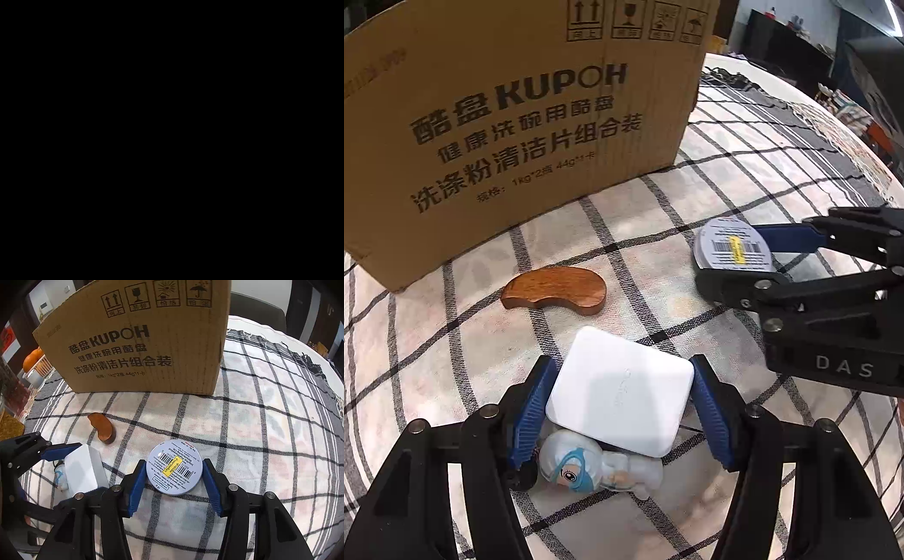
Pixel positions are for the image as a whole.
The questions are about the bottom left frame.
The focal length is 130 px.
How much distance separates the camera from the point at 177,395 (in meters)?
0.16

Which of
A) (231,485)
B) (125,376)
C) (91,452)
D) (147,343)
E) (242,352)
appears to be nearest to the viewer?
(231,485)

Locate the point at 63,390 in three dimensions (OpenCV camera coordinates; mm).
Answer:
(-243, -82, 207)

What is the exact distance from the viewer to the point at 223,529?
0.09 metres

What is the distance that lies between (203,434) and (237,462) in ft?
0.15

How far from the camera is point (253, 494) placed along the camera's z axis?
0.07 m

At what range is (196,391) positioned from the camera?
0.496 feet

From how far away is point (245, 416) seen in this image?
14.3 centimetres

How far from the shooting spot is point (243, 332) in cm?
24.1

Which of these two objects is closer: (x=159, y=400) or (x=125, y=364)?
(x=125, y=364)

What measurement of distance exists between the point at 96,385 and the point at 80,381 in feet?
0.10

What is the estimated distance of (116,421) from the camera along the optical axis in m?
0.16

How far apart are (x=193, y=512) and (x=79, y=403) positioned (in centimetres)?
22.5

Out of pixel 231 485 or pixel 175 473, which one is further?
pixel 175 473

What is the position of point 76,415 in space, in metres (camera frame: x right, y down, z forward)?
(-0.157, -0.021, 0.170)

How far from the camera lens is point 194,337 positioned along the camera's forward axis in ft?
0.28

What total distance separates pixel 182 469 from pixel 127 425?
8.7 centimetres
